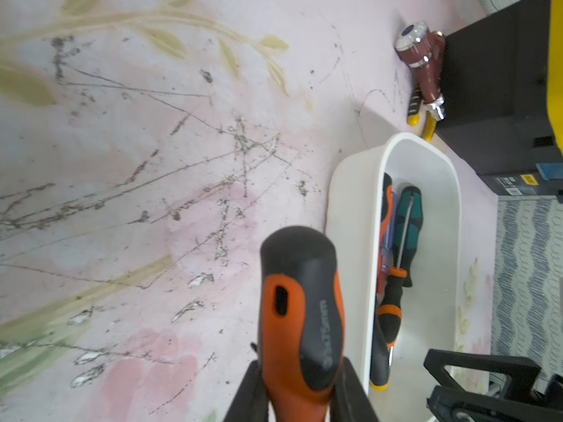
**Point to an orange screwdriver.**
(299, 282)

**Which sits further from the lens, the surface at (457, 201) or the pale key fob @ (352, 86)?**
pale key fob not found

**Could you estimate how far the surface at (160, 203) is from the camera? Give it in mm. Digits only.**
182

